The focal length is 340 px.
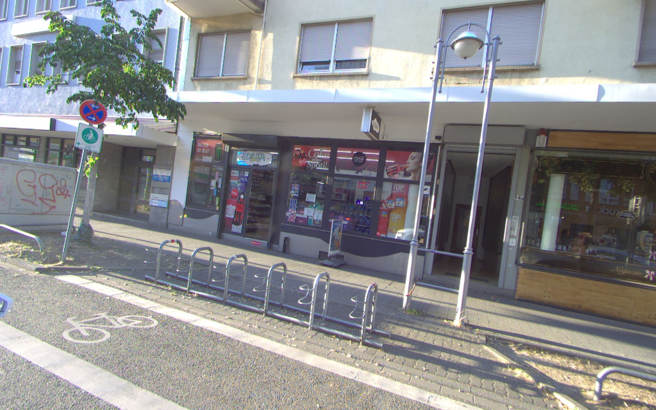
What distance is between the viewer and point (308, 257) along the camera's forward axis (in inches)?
374

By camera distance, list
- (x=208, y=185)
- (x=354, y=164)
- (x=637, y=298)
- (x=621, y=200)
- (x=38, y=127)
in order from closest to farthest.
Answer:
(x=637, y=298), (x=354, y=164), (x=208, y=185), (x=38, y=127), (x=621, y=200)

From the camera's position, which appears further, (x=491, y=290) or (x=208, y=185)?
(x=208, y=185)

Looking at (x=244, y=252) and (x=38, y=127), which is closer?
(x=244, y=252)

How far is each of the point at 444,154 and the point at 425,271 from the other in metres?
2.78

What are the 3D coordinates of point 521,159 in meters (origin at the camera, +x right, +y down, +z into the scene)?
(4.28, -1.17, 7.52)

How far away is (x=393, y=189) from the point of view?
8.71m

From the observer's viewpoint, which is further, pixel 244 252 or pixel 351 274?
pixel 244 252

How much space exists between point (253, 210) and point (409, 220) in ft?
20.6

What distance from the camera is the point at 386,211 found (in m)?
8.77

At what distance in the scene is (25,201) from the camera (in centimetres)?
798

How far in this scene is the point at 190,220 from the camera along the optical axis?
11.3 meters

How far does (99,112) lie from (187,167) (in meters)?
5.43

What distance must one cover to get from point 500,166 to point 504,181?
56 cm

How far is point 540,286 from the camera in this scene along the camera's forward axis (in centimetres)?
723

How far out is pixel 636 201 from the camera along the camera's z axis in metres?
14.3

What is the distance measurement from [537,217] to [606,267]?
468 centimetres

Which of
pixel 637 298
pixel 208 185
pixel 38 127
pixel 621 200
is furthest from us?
pixel 621 200

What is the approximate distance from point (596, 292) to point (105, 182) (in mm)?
16042

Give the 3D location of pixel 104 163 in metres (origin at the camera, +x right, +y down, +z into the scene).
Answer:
(-8.82, -1.90, 13.19)

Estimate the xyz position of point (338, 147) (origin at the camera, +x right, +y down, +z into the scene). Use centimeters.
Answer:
(23, -176, 924)

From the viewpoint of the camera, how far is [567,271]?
7.07 metres

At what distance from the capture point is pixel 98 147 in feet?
20.1
